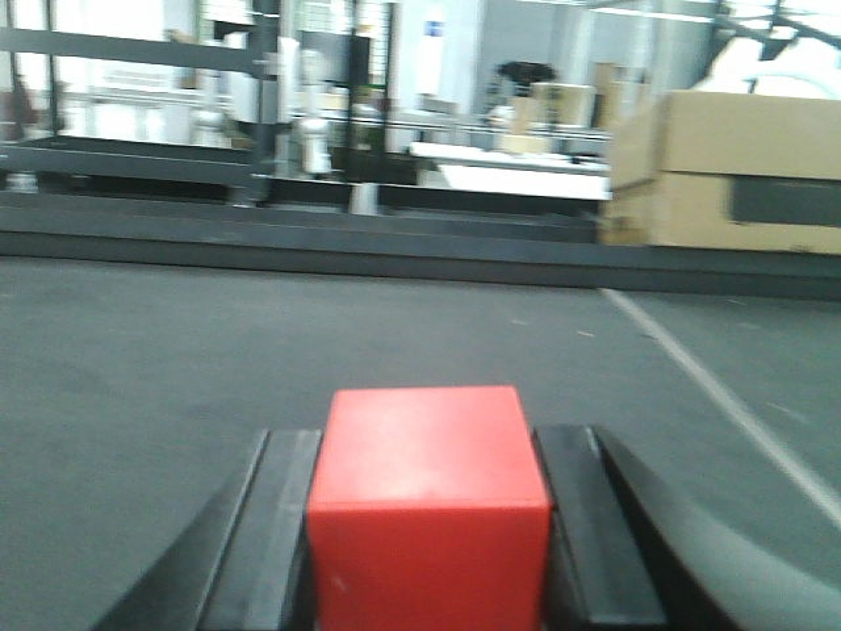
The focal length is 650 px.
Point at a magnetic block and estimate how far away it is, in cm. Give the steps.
Pixel: (427, 505)
Opposite edges: (308, 508), (549, 508)
Span in the image = 549 - 308 = 241 px
Actual span ≈ 3.3 cm
Depth = focal length * actual span / span in the image = 650 * 3.3 / 241 = 8.9 cm
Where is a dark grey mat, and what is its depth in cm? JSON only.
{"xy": [199, 370], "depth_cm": 74.2}
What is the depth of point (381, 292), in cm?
102.7
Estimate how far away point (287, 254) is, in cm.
108.0
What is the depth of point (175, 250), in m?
1.069
